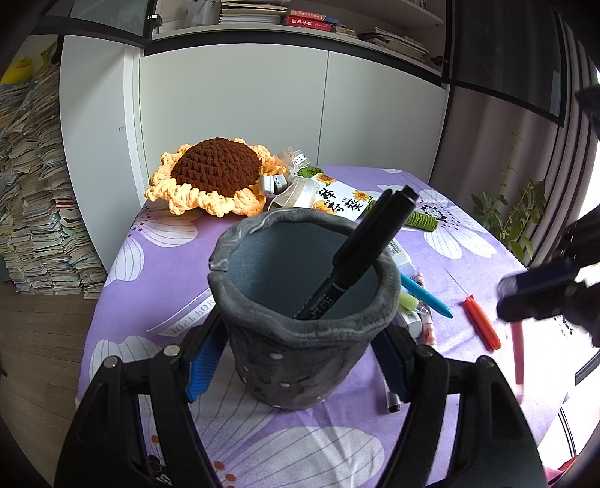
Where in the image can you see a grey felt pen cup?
(300, 300)

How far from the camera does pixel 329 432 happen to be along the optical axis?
10.5cm

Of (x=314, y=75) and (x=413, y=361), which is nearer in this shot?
(x=413, y=361)

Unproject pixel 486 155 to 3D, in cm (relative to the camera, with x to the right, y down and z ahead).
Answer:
(69.3, -33.5, 60.0)

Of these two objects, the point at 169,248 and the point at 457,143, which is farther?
the point at 457,143

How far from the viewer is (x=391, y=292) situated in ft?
0.24

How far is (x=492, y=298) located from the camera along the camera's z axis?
0.20 metres

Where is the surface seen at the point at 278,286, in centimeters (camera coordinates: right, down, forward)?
(-1.3, 2.2, 12.2)

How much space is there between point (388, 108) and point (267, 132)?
0.41m

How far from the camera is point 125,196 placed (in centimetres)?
49.2

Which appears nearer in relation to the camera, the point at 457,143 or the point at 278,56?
the point at 278,56

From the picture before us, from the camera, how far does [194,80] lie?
17.01 inches

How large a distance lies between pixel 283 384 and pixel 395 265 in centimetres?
6.6

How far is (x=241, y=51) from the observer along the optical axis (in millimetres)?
421

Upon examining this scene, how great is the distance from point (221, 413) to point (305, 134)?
678mm

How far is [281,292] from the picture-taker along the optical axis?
0.12m

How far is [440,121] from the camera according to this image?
70.5cm

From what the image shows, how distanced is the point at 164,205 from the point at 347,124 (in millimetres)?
581
